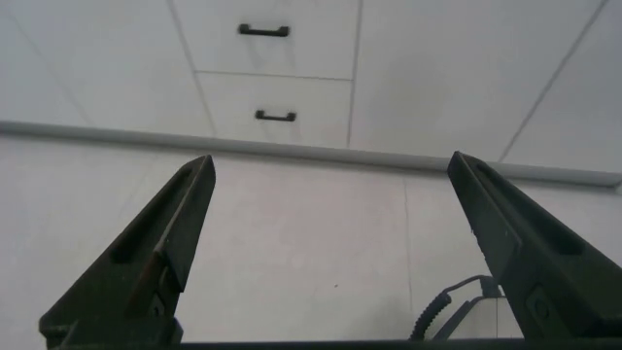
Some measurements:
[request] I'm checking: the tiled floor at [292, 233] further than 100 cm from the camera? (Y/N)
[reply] N
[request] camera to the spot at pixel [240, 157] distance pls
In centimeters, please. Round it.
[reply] 101 cm
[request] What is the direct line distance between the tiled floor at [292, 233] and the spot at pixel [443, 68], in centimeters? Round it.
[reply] 53 cm
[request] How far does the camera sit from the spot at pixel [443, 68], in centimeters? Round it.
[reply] 67 cm
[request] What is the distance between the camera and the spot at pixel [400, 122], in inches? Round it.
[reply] 31 in
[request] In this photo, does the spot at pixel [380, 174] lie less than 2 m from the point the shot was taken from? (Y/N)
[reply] Y
